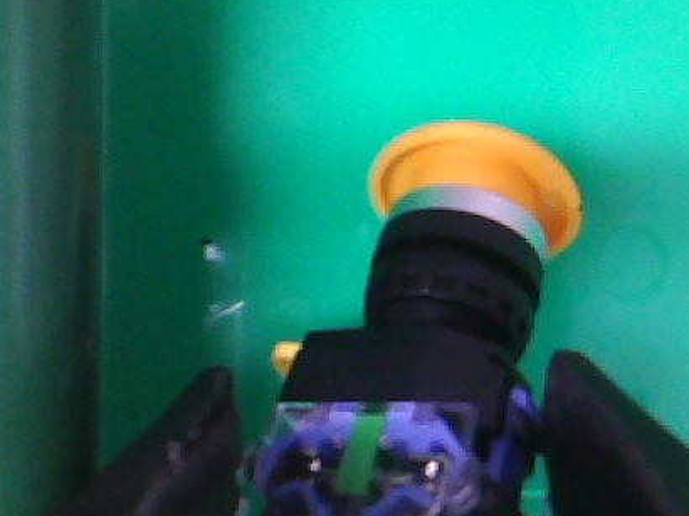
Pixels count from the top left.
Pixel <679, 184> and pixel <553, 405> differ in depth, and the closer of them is pixel <553, 405>.
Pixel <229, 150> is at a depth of 0.159 meters.
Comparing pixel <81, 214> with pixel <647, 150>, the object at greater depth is pixel <647, 150>.
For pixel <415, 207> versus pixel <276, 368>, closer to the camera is pixel <415, 207>.
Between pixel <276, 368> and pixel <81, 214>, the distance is 0.055 meters.
